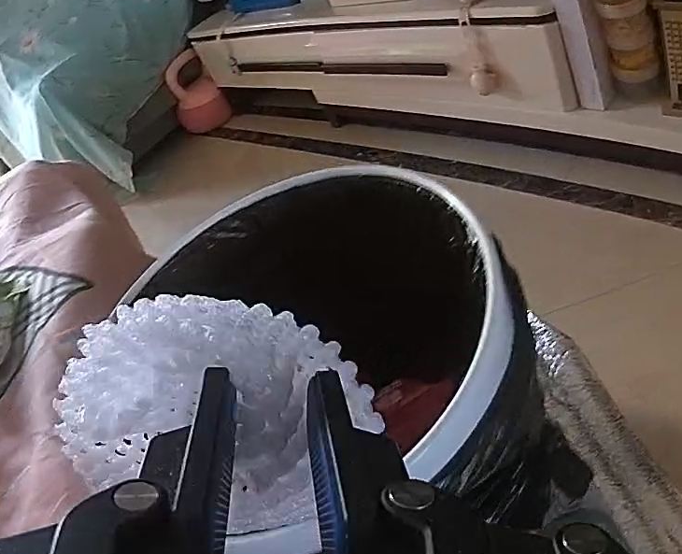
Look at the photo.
Answer this for the image: the point at (446, 201) closer to the camera than the point at (377, 0)?
Yep.
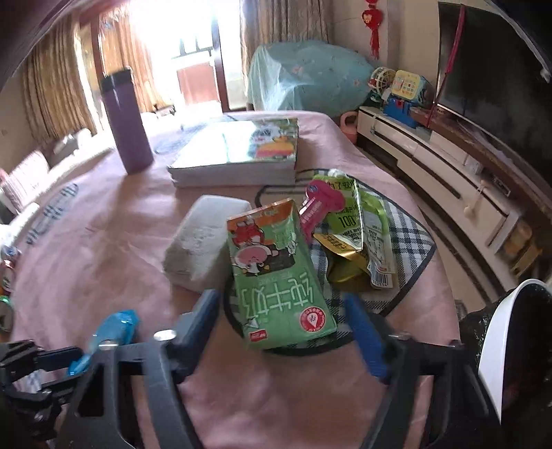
Answer this for the image: the point at (398, 116) closer to the camera than the point at (185, 389)?
Nope.
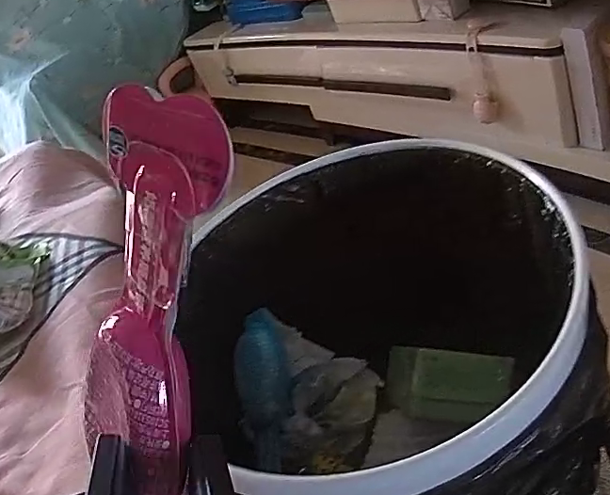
Answer this for the image: the point at (528, 488) closer to the camera than the point at (407, 436)?
Yep.
